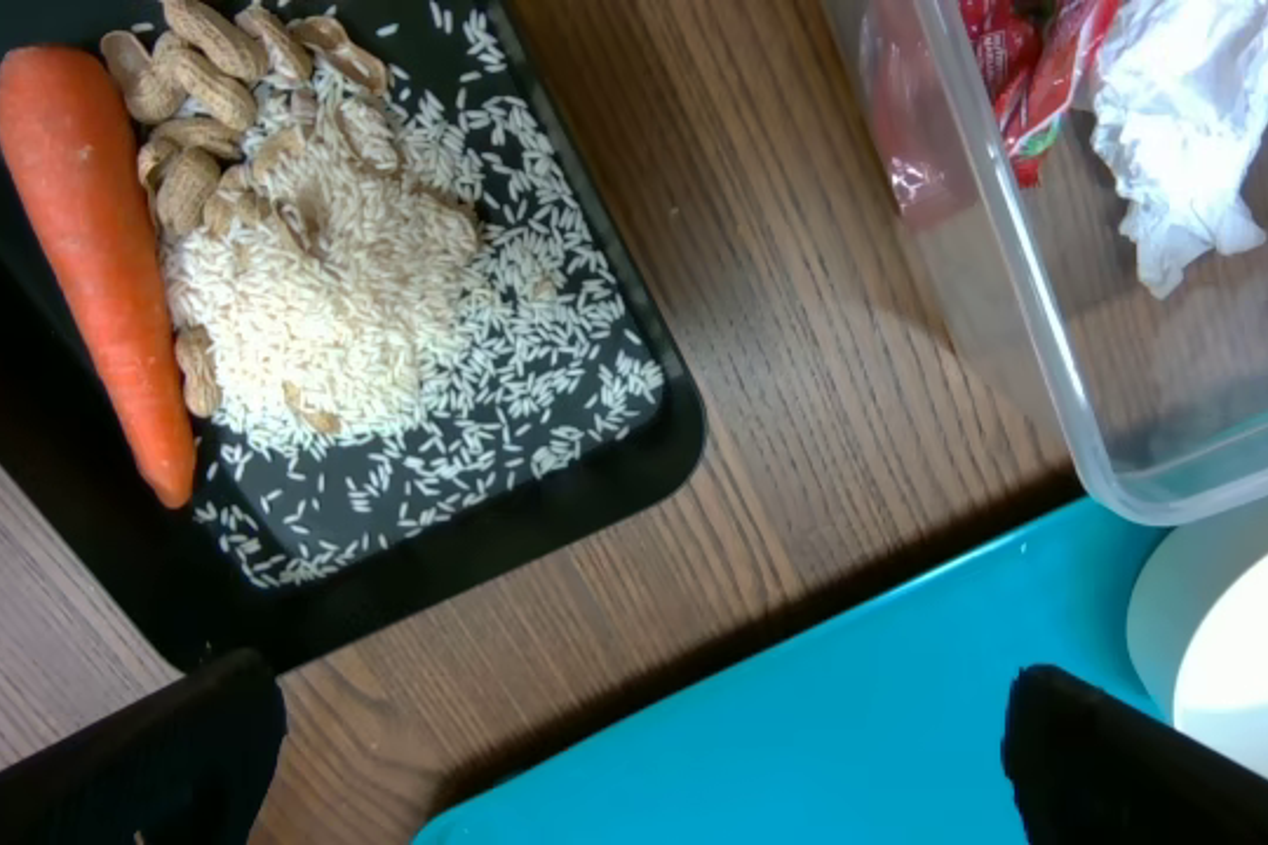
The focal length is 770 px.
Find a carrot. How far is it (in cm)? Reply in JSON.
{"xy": [66, 139], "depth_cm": 19.9}
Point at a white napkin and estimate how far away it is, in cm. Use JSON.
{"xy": [1194, 55], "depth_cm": 20.2}
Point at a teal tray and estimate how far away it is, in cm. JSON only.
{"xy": [827, 747], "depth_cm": 30.4}
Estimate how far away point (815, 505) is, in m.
0.273
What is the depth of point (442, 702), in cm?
29.5
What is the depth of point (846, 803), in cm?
31.4
